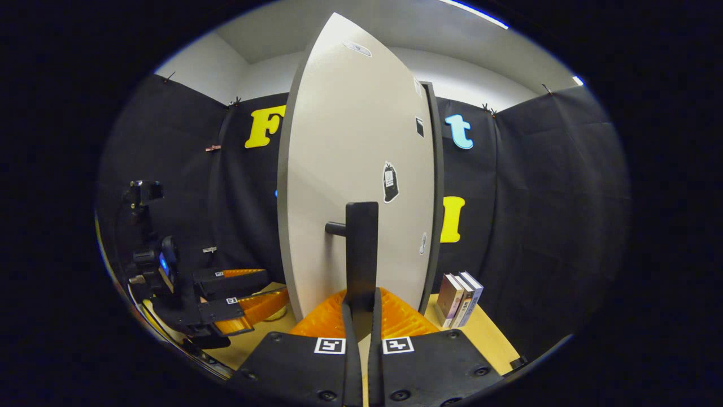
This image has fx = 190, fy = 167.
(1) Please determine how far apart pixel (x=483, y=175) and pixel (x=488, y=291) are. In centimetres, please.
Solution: 24.3 cm
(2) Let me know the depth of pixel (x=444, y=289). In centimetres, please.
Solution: 16.9 cm
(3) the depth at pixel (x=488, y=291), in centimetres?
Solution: 24.6 cm
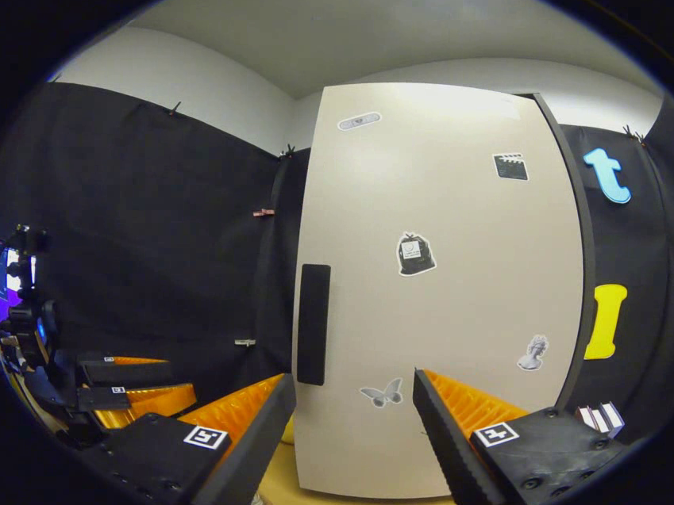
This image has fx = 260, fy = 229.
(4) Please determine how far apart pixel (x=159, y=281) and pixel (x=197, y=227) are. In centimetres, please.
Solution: 31.1 cm
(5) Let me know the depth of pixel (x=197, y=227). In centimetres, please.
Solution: 99.6 cm
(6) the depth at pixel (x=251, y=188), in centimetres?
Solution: 122.6 cm
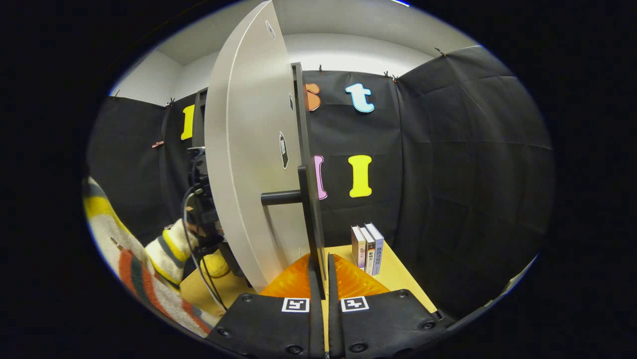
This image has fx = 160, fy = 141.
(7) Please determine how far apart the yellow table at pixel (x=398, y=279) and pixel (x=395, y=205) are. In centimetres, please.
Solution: 17.7 cm
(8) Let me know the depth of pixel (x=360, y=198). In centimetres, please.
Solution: 28.7 cm
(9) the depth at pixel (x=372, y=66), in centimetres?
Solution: 25.2 cm
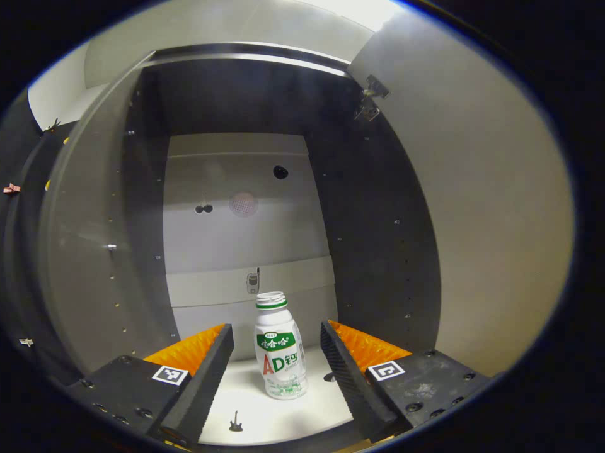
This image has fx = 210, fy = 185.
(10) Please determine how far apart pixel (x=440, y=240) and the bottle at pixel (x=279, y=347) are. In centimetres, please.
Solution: 23.8 cm
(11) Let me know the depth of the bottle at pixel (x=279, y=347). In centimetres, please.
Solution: 19.9 cm
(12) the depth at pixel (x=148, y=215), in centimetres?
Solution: 25.5 cm
